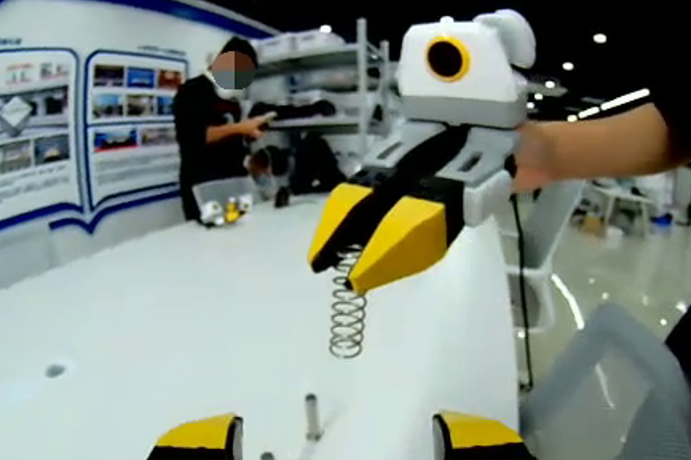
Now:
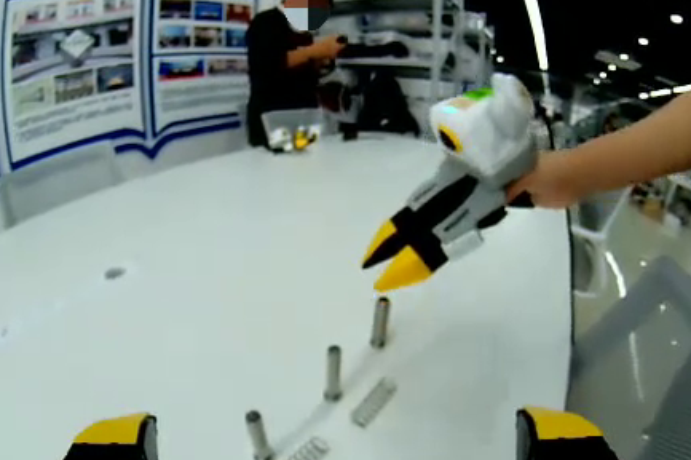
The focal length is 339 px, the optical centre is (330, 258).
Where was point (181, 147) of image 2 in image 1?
[117, 221]
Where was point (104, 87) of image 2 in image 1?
[41, 158]
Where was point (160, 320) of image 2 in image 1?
[101, 422]
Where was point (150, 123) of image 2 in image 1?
[87, 197]
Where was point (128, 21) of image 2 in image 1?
[63, 89]
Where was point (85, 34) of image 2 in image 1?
[23, 101]
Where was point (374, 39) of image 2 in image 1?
[302, 99]
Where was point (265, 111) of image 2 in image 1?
[196, 182]
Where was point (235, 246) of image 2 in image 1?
[168, 338]
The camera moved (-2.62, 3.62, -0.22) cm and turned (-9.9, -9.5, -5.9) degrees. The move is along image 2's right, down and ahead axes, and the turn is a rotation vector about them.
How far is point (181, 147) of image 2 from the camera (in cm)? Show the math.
In image 1: (117, 221)
Lens distortion: too large to triangulate
Depth by eye: about 221.8 cm
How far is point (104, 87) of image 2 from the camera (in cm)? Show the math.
In image 1: (41, 158)
Lens distortion: too large to triangulate
Depth by eye: about 156.4 cm
